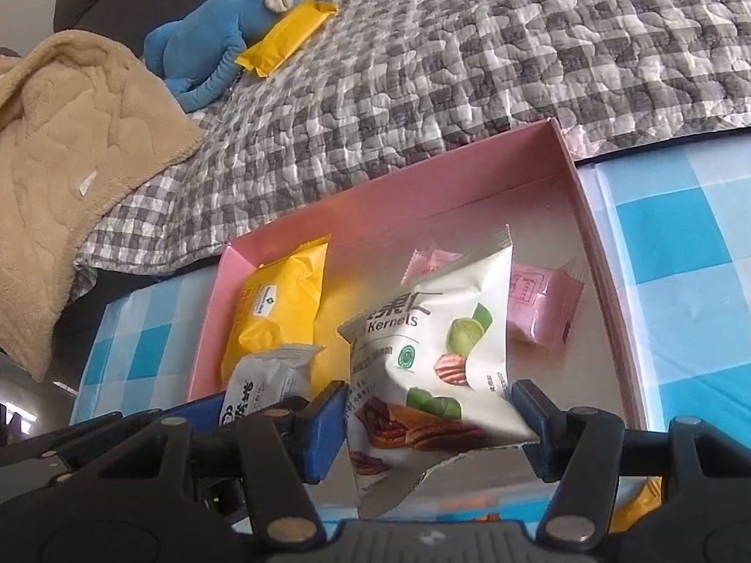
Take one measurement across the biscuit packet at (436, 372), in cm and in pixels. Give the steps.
Physical size ≈ 4.2 cm
Endpoints: (351, 383), (505, 364)
Size in the image = √((505 − 351)² + (383 − 364)²) = 155 px
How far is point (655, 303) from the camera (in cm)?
21.9
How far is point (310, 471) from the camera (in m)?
0.09
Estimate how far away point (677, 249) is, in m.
0.23
